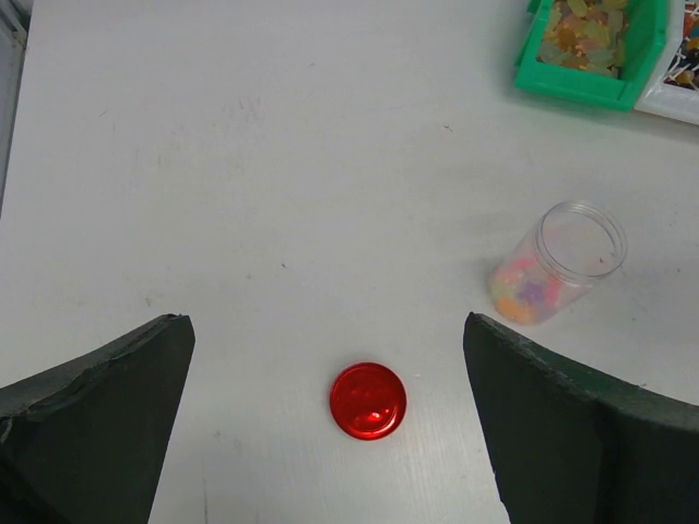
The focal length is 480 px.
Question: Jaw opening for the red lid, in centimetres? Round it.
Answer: Close to 6 cm.

